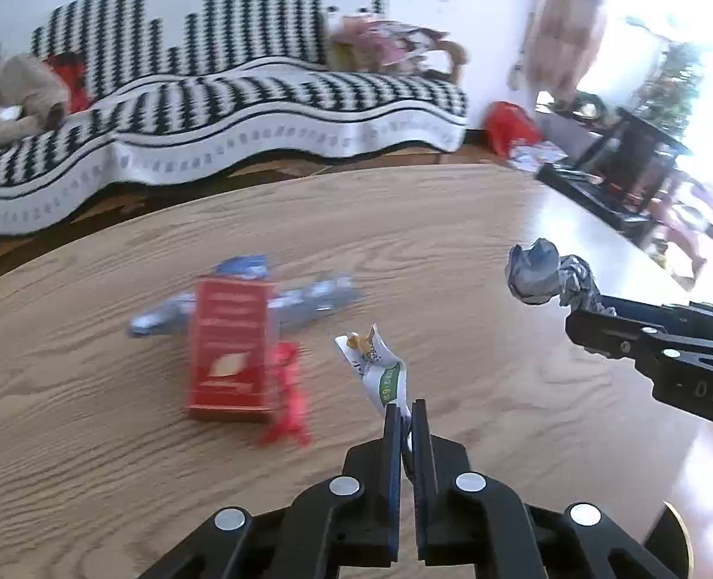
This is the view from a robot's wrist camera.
red box position in the image:
229,348
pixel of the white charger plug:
not visible
the thin wrapper located at 378,369 depth:
0.160 meters
the spot at pixel 480,399 depth estimate:
0.245 meters
the spot at pixel 137,249 distance from lens:
0.344 meters
pixel of the desk:
517,413
